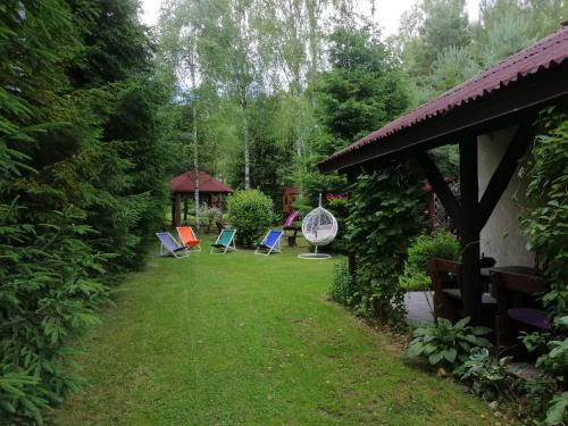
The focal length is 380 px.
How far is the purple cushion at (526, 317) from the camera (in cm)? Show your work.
Endpoints: (507, 310), (550, 322)
Actual size ≈ 37.5 cm
Size in pixels = √((550 - 507)² + (322 - 310)²) = 45 px
Depth = focal length · actual size / size in pixels = 380 · 37.5 / 45 = 316.7 cm
